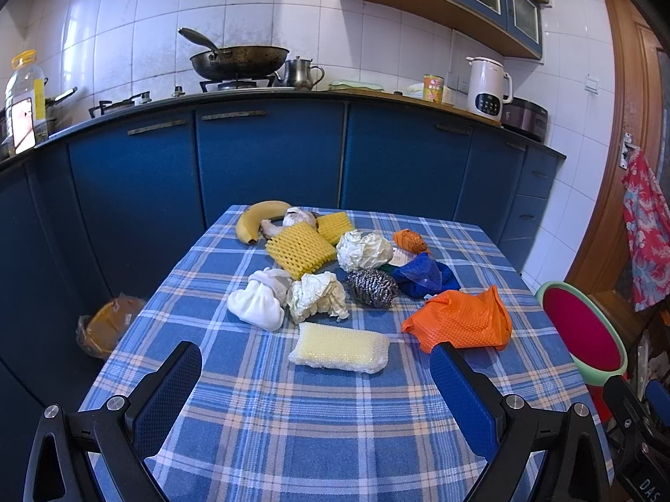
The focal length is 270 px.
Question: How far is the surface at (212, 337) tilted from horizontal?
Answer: 0°

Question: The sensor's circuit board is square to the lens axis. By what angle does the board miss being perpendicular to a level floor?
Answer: 31°

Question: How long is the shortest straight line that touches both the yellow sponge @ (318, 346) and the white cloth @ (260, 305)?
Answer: 20 mm

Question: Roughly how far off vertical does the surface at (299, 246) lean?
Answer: 73°

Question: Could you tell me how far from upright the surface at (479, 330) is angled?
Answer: 61°

